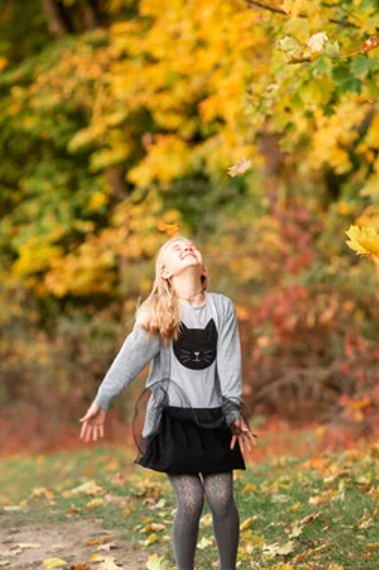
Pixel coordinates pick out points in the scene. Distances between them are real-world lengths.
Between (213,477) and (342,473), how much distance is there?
18.2 feet

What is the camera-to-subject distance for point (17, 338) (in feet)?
114

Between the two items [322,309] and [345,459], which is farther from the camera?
[322,309]

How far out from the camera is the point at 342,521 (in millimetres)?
12955

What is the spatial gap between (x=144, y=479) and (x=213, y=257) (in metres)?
10.5

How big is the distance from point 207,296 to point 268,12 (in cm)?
456

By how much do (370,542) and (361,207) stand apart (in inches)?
687

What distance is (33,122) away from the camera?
1419 inches

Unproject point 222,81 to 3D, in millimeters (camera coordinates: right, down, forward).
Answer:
(374, -2303, 26361)

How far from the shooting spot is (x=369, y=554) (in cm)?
1160

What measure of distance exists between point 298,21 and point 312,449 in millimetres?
10600

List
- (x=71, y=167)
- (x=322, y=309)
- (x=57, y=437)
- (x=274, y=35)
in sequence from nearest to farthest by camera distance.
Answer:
(x=274, y=35) < (x=322, y=309) < (x=57, y=437) < (x=71, y=167)

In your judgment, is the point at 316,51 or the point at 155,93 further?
the point at 155,93

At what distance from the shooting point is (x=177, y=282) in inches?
414

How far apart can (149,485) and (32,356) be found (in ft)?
53.5

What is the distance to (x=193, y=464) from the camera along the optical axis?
10242 millimetres

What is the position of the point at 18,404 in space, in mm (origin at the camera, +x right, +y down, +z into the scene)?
(-2474, 1725, 33539)

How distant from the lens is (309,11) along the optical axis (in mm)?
14133

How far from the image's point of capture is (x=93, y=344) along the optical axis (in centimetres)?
3262

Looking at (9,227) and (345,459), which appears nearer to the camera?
(345,459)

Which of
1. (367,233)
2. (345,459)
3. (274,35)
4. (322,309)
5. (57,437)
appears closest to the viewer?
(367,233)

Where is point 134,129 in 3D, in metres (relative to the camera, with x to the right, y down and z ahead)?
(-0.86, -2.42, 36.18)

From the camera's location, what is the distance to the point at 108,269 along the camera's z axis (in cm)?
3748
